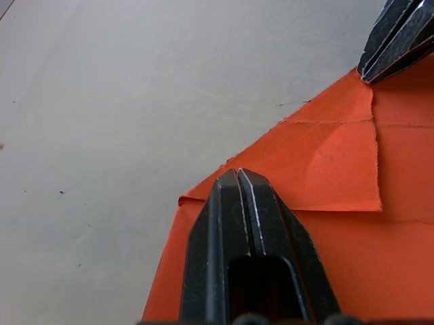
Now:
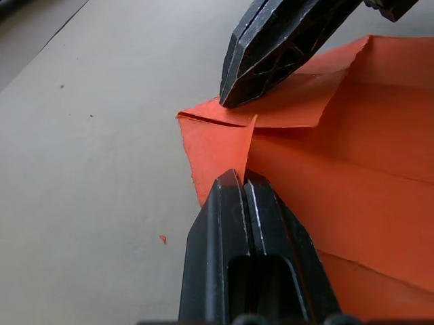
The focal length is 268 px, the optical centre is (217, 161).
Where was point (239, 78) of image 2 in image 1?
moved
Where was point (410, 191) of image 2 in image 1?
out of view
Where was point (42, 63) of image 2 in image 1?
out of view
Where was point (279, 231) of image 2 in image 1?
on the gripper
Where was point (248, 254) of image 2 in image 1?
on the gripper
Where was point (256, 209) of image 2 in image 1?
on the gripper
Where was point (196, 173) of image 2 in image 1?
hidden
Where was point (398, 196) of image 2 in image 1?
out of view
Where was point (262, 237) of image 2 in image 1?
on the gripper
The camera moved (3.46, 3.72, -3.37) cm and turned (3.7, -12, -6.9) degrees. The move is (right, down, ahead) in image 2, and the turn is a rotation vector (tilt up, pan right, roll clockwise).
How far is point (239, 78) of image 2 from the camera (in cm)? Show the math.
Same point in image 1: it moved, so can't triangulate
Estimated depth ≈ 11.0 cm
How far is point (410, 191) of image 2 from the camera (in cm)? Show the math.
Same point in image 1: out of view, so can't triangulate
Estimated depth ≈ 9.1 cm
